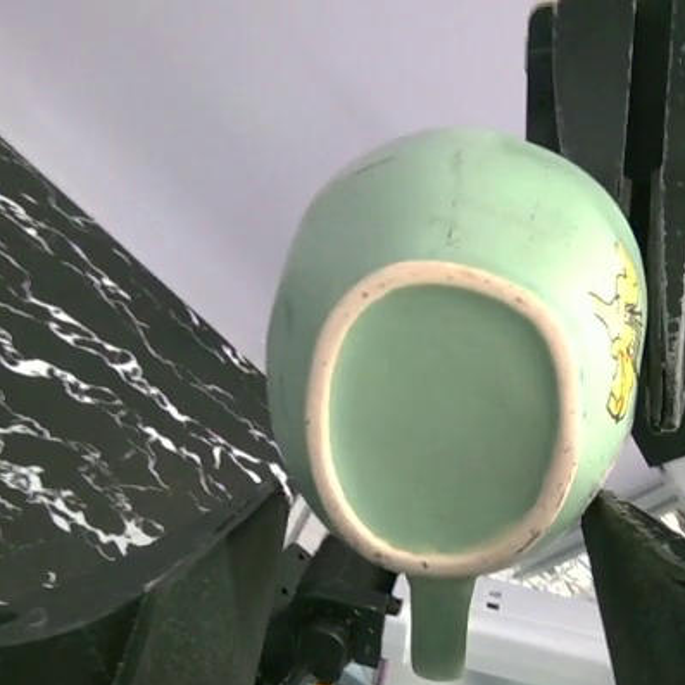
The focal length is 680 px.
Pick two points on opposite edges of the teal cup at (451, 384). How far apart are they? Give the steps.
Real size ~ 6.3 cm
Endpoints: (286, 260), (595, 493)
Apparent size = sqrt((595 - 286)**2 + (493 - 260)**2) = 387 px
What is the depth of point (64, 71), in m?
0.60
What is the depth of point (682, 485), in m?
0.33
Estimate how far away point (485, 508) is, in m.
0.10
